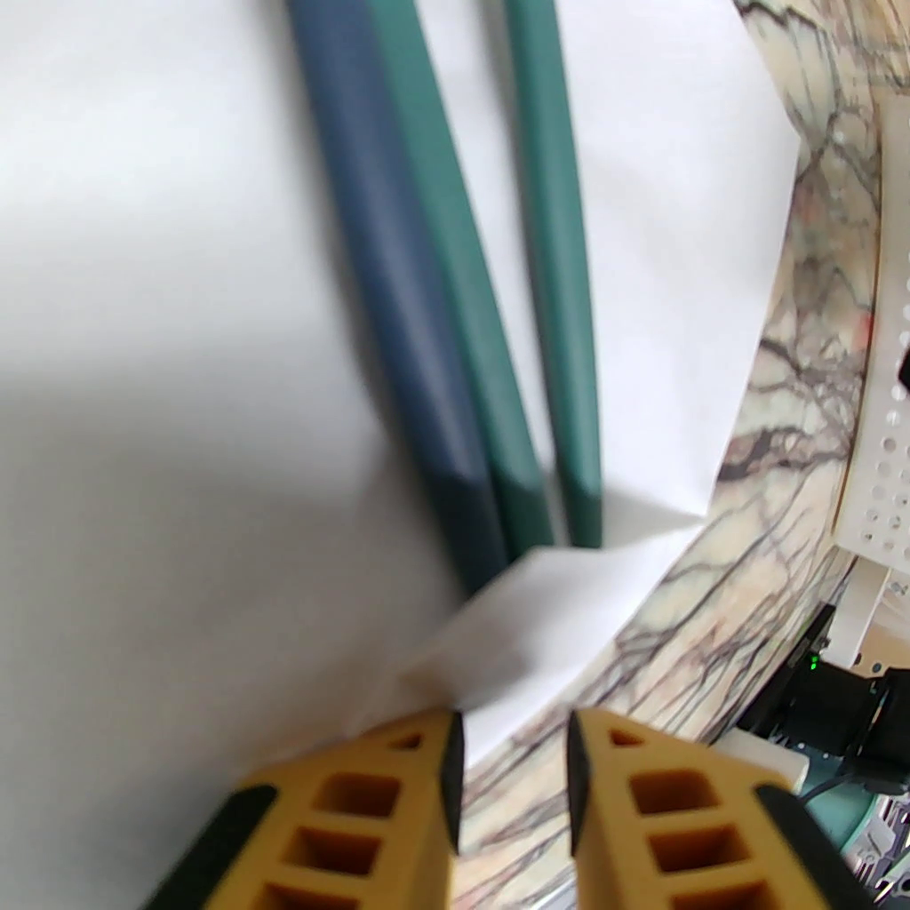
To point the jaws dead-on at the white paper napkin at [132, 267], how much should they move horizontally and vertically in the gripper's own frame? Report lengths in inches.
left by 1.2 in / up by 3.0 in

